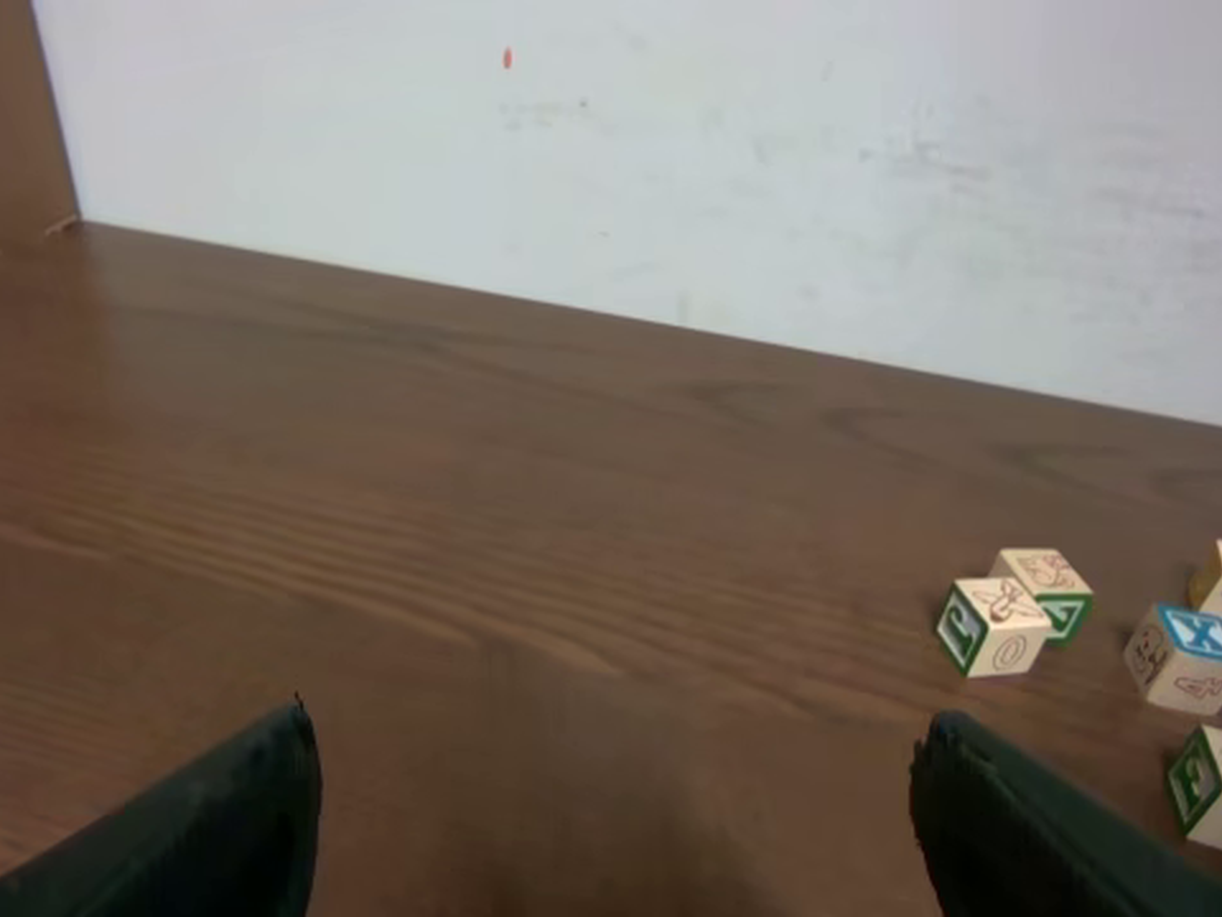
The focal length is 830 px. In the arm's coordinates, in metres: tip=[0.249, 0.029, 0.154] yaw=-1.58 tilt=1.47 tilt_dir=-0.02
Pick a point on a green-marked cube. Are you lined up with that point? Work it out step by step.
Green-marked cube: at (1057, 587)
Going straight down, the gripper lands: below the picture
Gap right in the picture ≈ 0.206 m
Gap up in the picture ≈ 0.209 m
Picture right, in the arm's axes = (cos(yaw), sin(yaw)) = (cos(-1.58), sin(-1.58)) = (-0.009, -1.000)
Picture up, in the arm's axes = (-sin(yaw), cos(yaw)) = (1.000, -0.009)
Move = gap right · picture right + gap up · picture up = 0.206 · (-0.009, -1.000) + 0.209 · (1.000, -0.009) = (0.207, -0.208) m
New position = tip + move = (0.249, 0.029) + (0.207, -0.208) = (0.456, -0.179) m
Length of the move = √(0.207² + (-0.208)²) = 0.293 m
Lined up (within 0.02 m)? 0.293 ≥ 0.02, so no
